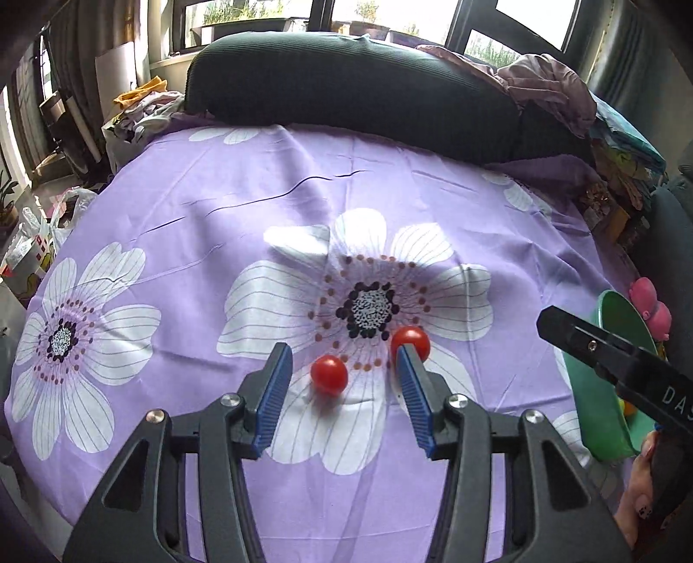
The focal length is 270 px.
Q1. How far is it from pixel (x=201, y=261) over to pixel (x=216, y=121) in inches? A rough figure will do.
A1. 15 in.

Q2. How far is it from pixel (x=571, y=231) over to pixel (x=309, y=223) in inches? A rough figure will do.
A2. 19 in.

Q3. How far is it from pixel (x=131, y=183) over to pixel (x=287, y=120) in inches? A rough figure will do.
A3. 12 in.

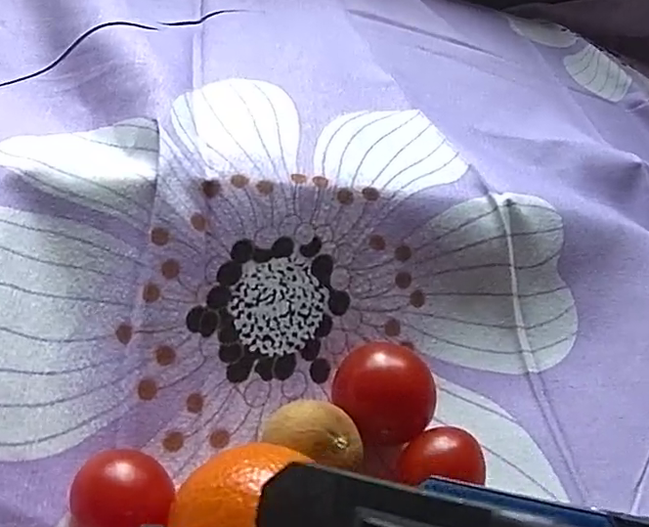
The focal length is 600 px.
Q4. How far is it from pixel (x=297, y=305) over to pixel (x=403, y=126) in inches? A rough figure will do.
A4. 4 in.

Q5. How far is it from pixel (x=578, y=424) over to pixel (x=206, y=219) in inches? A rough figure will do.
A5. 6 in.

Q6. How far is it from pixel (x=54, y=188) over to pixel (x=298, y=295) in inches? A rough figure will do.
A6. 3 in.

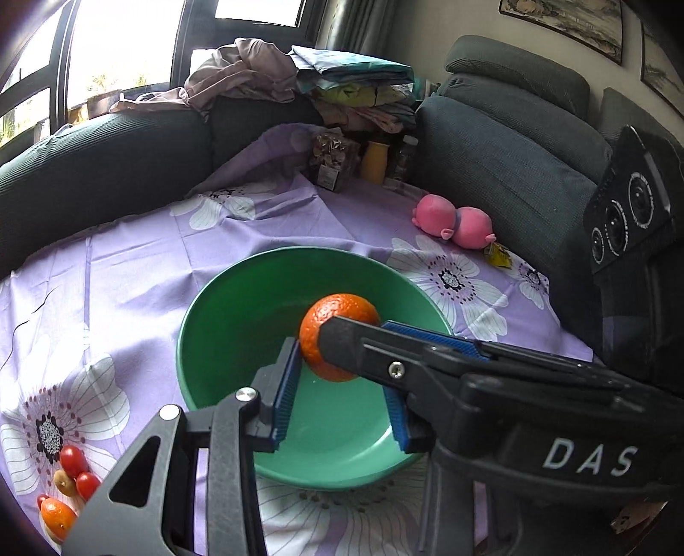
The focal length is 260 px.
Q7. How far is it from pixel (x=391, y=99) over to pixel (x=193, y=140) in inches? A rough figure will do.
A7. 20 in.

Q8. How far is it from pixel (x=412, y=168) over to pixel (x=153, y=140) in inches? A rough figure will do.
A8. 25 in.

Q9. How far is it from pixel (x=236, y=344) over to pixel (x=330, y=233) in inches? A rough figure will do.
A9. 9 in.

